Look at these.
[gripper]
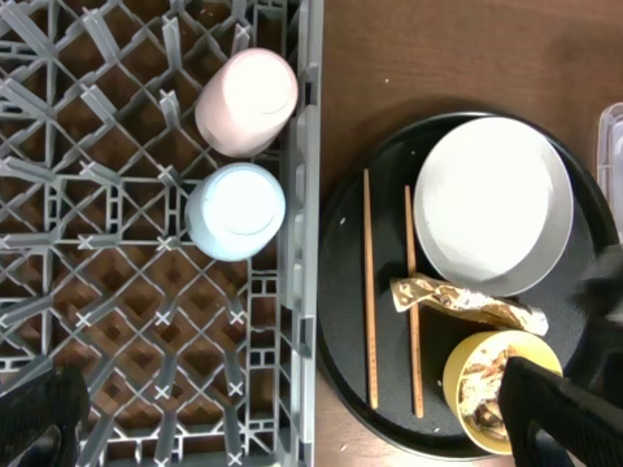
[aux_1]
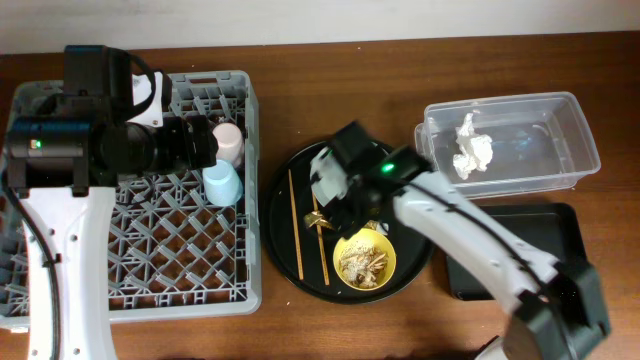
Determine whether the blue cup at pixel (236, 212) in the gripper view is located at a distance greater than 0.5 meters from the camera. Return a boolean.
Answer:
false
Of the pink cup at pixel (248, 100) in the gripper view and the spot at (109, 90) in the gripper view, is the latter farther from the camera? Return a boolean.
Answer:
true
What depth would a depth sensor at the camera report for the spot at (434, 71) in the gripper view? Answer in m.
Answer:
0.450 meters
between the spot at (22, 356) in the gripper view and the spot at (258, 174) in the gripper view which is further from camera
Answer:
the spot at (22, 356) in the gripper view
